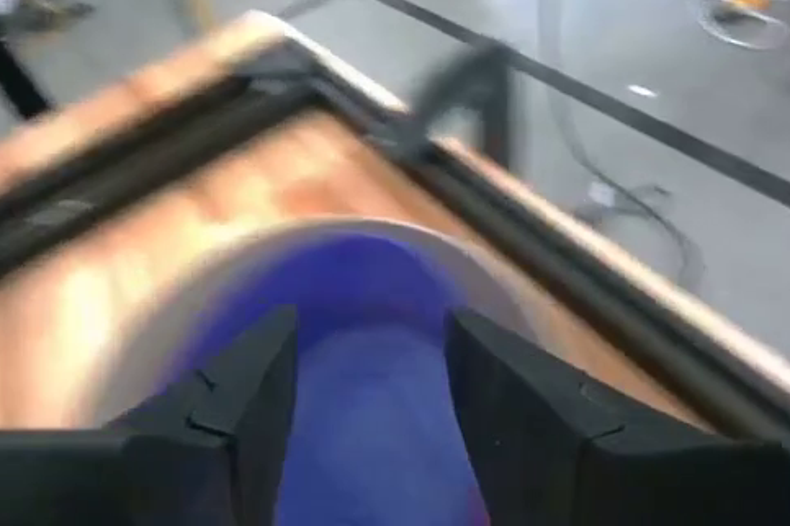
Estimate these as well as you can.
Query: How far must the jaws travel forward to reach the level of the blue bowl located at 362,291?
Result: Roughly 7.6 cm ahead of the tips.
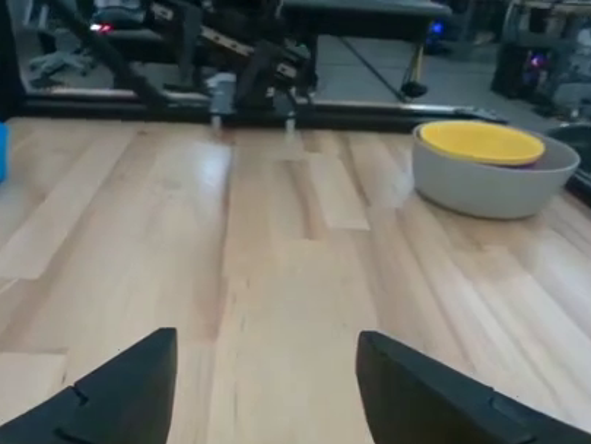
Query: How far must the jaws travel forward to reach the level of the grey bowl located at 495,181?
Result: Roughly 34.1 cm ahead of the tips.
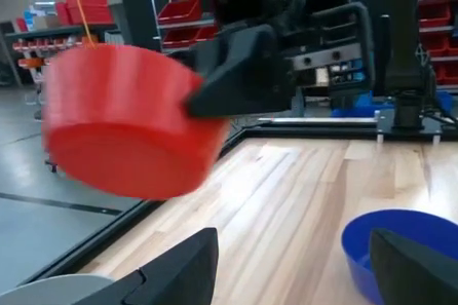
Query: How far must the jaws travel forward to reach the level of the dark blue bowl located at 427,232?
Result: Roughly 20.5 cm ahead of the tips.
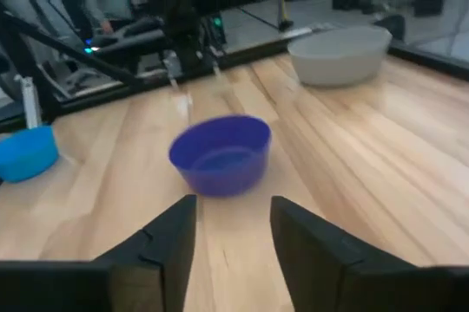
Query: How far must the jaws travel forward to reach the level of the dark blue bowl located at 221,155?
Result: Roughly 25.4 cm ahead of the tips.
